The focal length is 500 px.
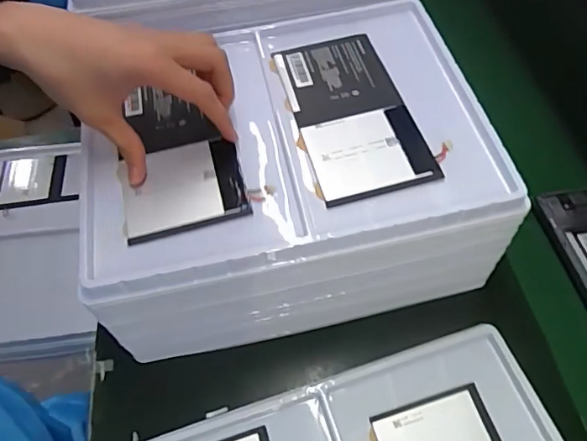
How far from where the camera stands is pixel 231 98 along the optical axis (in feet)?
1.274

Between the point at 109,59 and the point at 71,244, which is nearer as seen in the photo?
the point at 109,59

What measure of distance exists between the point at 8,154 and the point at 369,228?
0.652 metres

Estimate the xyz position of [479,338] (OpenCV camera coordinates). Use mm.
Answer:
(159, 101, 437)

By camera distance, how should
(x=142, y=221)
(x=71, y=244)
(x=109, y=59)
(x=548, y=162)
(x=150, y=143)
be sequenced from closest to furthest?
(x=109, y=59)
(x=142, y=221)
(x=150, y=143)
(x=548, y=162)
(x=71, y=244)

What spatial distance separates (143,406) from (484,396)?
11.04 inches

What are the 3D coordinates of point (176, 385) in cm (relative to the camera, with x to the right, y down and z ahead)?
(-9.9, 14.0, 43.7)

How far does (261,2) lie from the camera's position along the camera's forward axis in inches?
18.63

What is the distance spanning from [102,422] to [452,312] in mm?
316

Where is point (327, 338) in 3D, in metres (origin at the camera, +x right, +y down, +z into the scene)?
(0.031, 0.104, 0.454)

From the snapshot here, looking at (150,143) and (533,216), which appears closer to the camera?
(150,143)

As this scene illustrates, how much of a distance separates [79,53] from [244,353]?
275 mm

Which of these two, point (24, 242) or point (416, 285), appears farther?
point (24, 242)

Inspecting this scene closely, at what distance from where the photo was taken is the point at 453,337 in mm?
441

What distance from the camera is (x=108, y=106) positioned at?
0.348 meters

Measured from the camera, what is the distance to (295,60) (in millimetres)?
447

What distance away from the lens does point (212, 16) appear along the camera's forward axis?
0.478 metres

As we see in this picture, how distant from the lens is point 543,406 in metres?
0.413

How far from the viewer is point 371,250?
1.192 ft

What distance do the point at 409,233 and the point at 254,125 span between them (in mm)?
150

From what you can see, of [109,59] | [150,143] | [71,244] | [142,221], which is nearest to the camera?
[109,59]

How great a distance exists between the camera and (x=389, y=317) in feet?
1.516

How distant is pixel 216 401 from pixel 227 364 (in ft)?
0.102
